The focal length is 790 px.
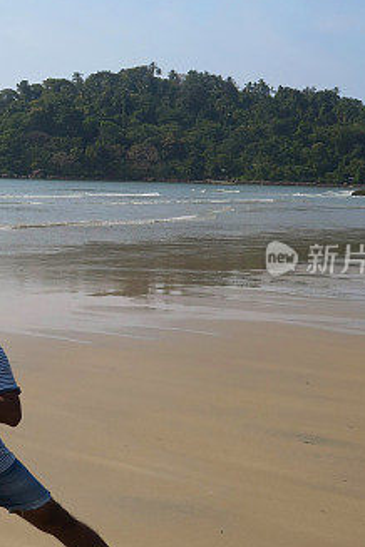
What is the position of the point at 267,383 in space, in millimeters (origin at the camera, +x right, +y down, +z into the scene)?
(726, 974, 7127)

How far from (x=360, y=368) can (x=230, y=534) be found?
12.9 feet

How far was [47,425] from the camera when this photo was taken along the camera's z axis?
5.73 metres

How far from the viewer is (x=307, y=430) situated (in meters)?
5.91

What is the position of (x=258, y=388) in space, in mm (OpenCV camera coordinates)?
(638, 995, 6954)

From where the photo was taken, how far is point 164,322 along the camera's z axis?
32.5 feet

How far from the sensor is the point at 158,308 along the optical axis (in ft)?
35.8

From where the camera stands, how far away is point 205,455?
529cm

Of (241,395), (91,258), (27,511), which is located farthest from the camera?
(91,258)

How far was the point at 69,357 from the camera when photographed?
7844 millimetres

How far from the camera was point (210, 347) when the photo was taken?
8511 mm

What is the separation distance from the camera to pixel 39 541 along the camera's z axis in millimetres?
3998

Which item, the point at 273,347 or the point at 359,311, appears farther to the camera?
the point at 359,311

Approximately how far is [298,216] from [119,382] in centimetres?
3316

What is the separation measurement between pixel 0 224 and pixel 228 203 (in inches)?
1140

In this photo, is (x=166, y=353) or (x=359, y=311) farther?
(x=359, y=311)

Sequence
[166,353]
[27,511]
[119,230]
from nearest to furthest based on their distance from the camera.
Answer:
[27,511]
[166,353]
[119,230]

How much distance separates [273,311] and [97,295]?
2708mm

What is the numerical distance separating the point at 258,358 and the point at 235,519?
3.80 meters

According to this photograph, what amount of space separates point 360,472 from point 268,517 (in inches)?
38.4

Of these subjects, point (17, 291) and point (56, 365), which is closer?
point (56, 365)

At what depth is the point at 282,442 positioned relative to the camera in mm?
5623

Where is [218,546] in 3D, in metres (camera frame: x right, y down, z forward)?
(0.17, 1.36, 4.01)
